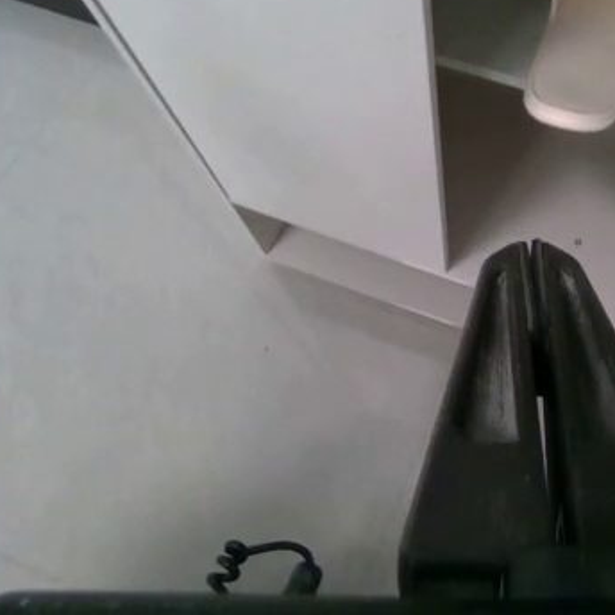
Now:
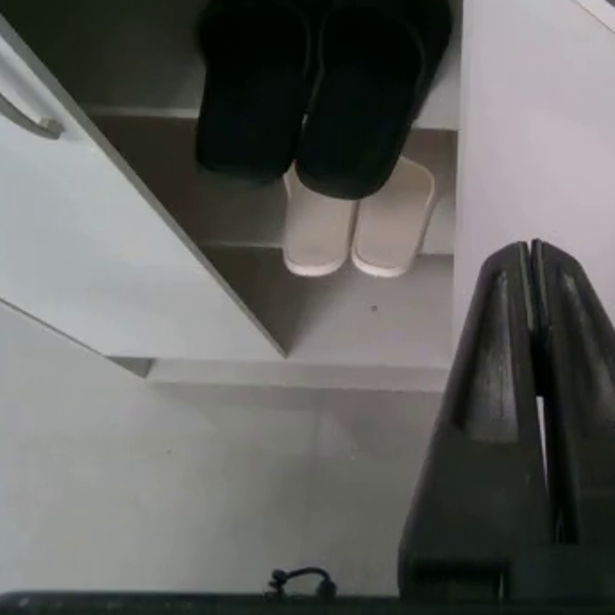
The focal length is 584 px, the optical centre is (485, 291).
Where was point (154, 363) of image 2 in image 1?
[286, 234]
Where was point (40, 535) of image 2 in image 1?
[110, 391]
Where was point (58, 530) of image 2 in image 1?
[129, 392]
